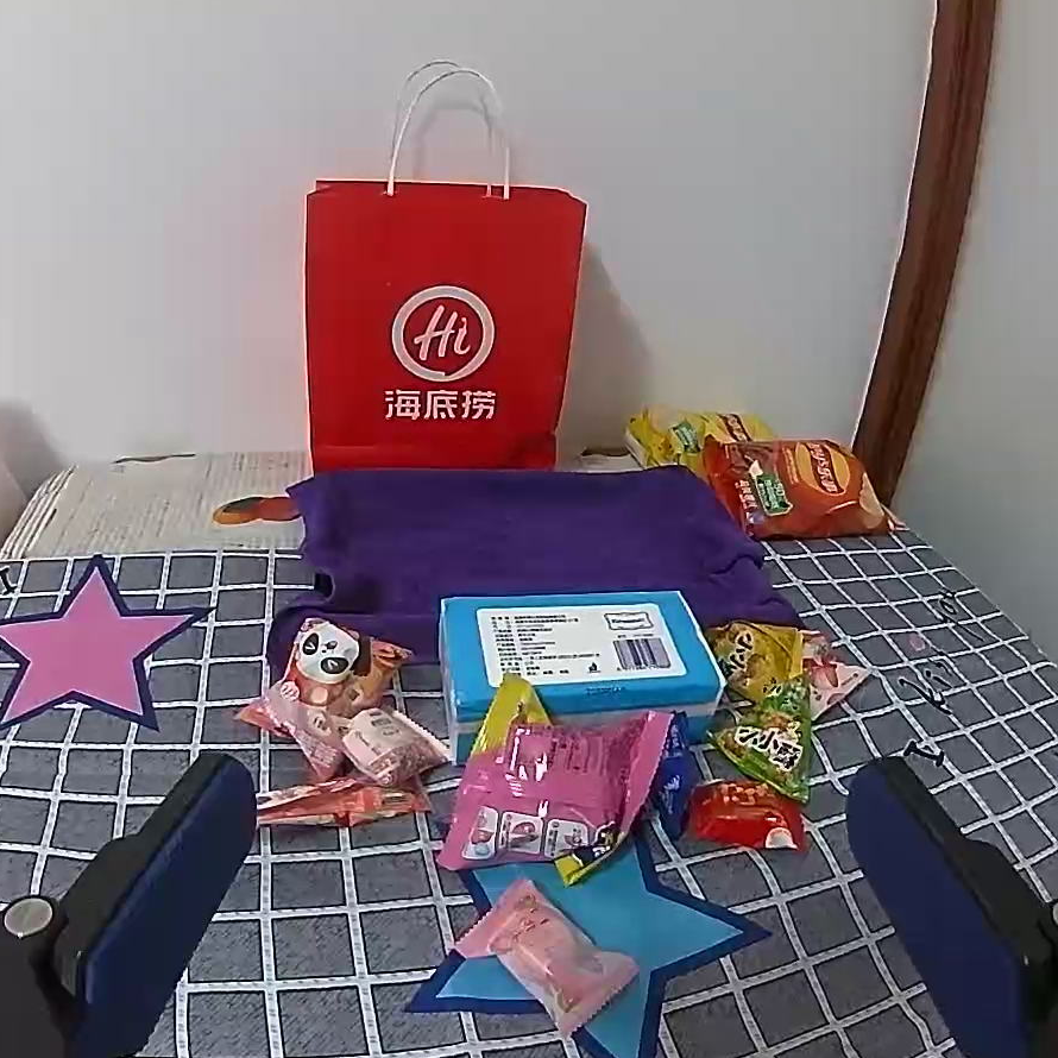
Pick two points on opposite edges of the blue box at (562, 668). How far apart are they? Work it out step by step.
Physical span ≈ 15.8 cm
Edges: (443, 679), (712, 656)
Span in the image = √((712 − 443)² + (679 − 656)²) = 270 px
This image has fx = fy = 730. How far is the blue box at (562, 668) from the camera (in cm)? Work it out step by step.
Depth = focal length × physical span / span in the image = 730 × 15.8 / 270 = 42.7 cm
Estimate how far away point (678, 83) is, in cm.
61.4
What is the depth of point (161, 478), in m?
0.635
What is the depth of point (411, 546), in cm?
57.8
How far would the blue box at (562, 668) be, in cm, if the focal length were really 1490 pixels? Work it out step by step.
Depth = focal length × physical span / span in the image = 1490 × 15.8 / 270 = 87.2 cm
